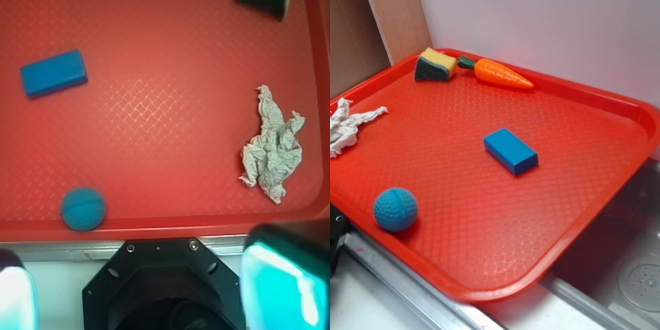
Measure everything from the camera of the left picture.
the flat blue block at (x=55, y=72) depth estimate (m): 0.292
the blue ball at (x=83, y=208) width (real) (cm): 4.2
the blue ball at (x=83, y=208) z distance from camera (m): 0.265
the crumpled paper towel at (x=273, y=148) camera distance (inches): 10.9
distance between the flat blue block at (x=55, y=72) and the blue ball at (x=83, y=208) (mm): 142
